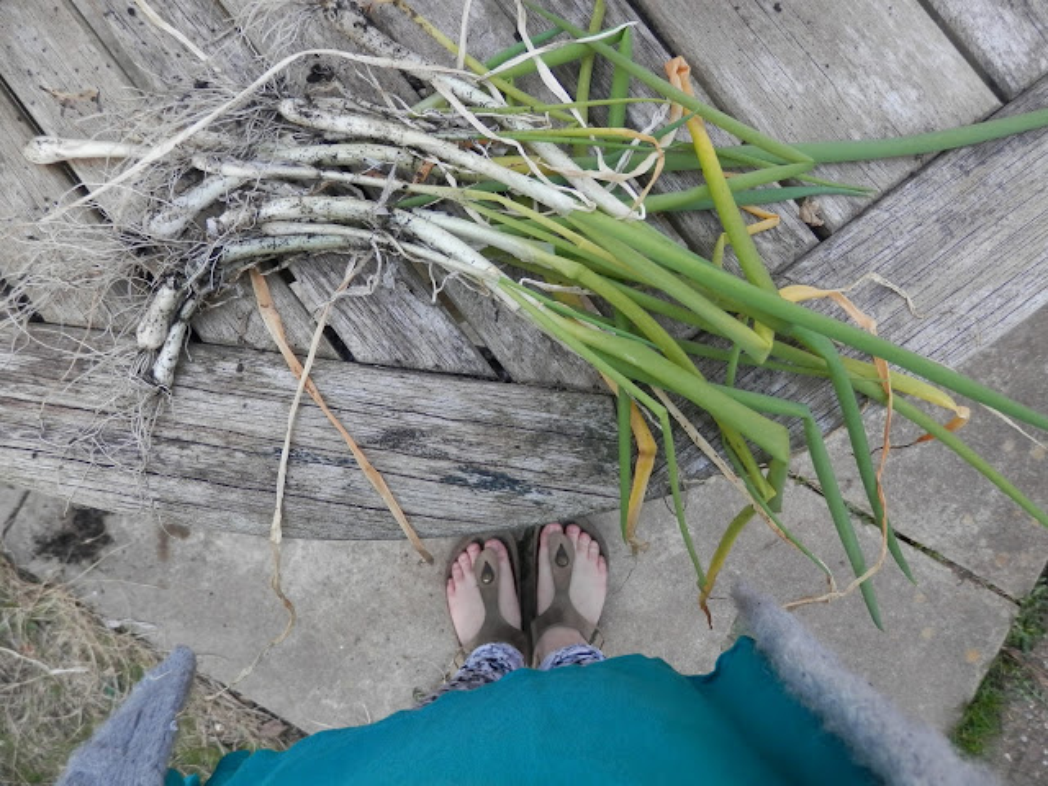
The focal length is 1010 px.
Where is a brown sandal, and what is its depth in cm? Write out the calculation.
Position in the image: (562, 588)
Edges: (562, 626), (567, 523)
Size in the image = sqrt((567 - 562)**2 + (626 - 523)**2) = 103 px
Actual size ~ 17.0 cm
Depth = focal length * actual size / size in the image = 1010 * 17.0 / 103 = 166.7 cm
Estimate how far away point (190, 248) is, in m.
1.155
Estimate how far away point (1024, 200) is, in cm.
113.9
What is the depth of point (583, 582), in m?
1.654
